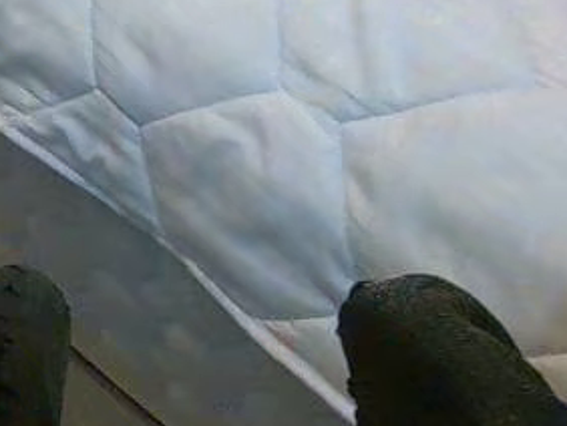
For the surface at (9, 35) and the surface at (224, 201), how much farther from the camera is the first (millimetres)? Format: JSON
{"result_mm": 79}

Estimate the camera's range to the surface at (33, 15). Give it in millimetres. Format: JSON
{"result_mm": 482}

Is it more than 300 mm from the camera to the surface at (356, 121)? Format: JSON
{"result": true}

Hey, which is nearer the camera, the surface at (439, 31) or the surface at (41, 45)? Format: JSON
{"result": "surface at (439, 31)"}

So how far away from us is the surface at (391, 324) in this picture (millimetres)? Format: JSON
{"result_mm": 90}

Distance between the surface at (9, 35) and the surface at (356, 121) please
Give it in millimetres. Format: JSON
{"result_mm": 238}

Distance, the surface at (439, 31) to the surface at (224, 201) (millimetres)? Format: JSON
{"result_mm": 132}

